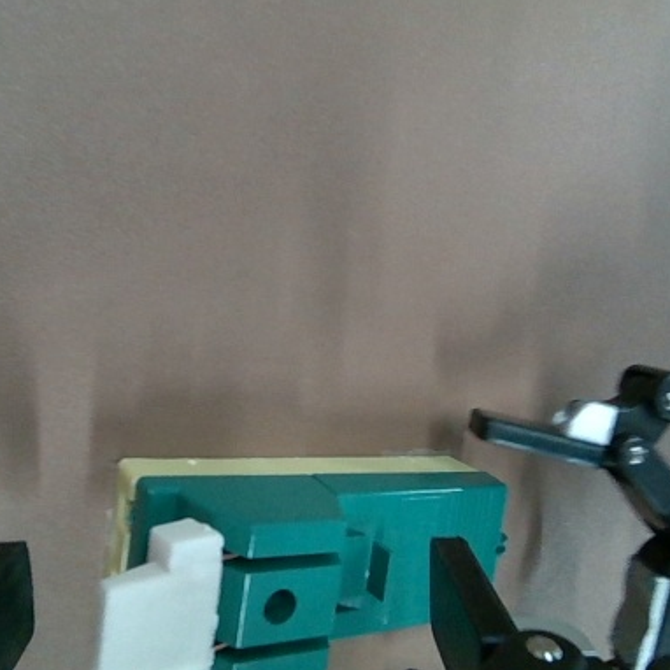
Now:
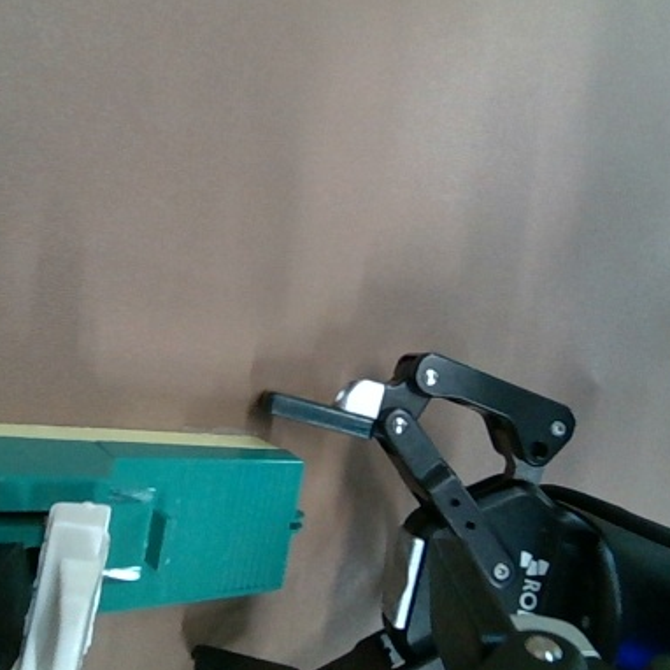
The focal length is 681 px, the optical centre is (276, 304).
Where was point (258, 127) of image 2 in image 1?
[441, 147]
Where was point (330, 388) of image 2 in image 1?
[517, 403]
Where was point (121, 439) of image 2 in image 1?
[333, 470]
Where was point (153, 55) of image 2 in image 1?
[340, 88]
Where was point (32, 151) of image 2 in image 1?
[236, 198]
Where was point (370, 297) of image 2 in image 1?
[554, 307]
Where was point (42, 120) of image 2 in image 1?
[244, 166]
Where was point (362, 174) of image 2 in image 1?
[542, 182]
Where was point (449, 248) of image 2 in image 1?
[632, 249]
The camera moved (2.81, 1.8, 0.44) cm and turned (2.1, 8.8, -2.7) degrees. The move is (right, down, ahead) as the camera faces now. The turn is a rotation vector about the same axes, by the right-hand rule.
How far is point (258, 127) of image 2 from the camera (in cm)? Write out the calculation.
Match in image 1: (441, 147)
Lens distortion: small
Corrected for the turn = (441, 147) rotated by (-2.1, -8.8, 2.7) degrees = (339, 182)
Parallax in x = 339 - 258 = 81 px
Pixels from centre = 339 - 276 = 63 px
Depth = (focal length * move right - pixels from centre * move ahead) / parallax = (681 * 2.81 - 63 * 0.44) / 81 = (1913.61 - 27.72) / 81 = 1885.89 / 81 = 23.3 cm
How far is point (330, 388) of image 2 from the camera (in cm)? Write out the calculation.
Match in image 1: (517, 403)
Lens distortion: small
Corrected for the turn = (517, 403) rotated by (-2.1, -8.8, 2.7) degrees = (400, 433)
Parallax in x = 400 - 330 = 70 px
Pixels from centre = 400 - 276 = 124 px
Depth = (focal length * move right - pixels from centre * move ahead) / parallax = (681 * 2.81 - 124 * 0.44) / 70 = (1913.61 - 54.56) / 70 = 1859.05 / 70 = 26.6 cm
